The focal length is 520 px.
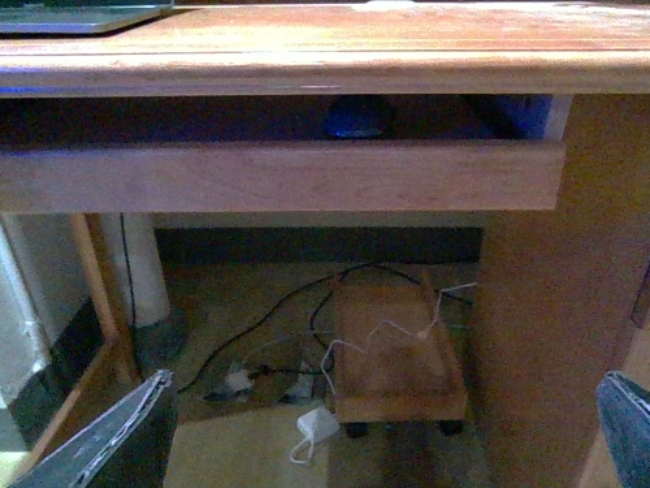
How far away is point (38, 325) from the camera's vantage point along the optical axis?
3.189ft

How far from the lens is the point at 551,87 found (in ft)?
1.083

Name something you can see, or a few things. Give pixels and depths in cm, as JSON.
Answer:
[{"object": "low wooden trolley", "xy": [394, 355], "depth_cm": 111.2}]

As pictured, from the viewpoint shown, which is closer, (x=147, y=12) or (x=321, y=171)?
(x=321, y=171)

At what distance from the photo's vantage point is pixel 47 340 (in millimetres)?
994

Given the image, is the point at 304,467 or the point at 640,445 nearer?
the point at 640,445

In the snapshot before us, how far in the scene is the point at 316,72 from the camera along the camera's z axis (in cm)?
33.6

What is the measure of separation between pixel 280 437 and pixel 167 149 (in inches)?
31.51

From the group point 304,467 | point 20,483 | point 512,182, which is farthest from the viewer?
point 304,467

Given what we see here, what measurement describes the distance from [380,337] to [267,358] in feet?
0.935

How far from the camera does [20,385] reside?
37.06 inches

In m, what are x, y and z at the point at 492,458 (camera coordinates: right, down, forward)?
(0.306, 0.393, 0.913)

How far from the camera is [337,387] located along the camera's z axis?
1034 mm

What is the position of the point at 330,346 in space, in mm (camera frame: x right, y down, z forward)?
(14, 245, 1222)

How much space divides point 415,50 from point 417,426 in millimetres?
860

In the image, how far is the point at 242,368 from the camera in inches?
47.48

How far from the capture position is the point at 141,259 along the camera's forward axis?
117.0 centimetres

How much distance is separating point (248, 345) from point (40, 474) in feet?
4.120
